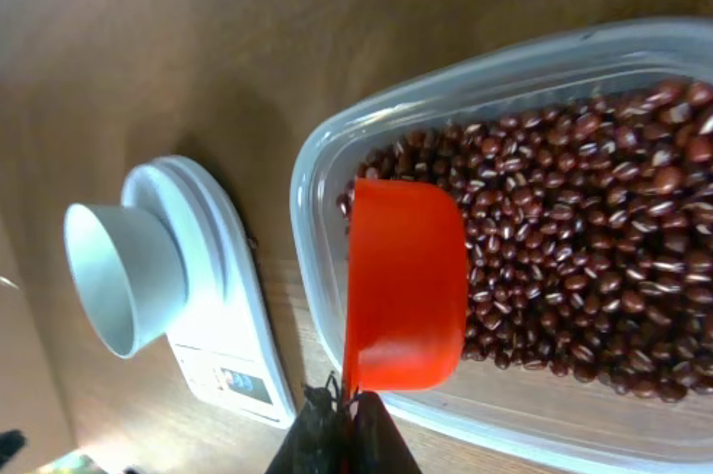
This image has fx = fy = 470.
To look directly at the white scale at (219, 335), should a person facing the camera head-on turn right or left? right
Which half, bottom or top, does the white scale at (219, 335) occupy after the frame is given a three-quarter turn anticlockwise? top
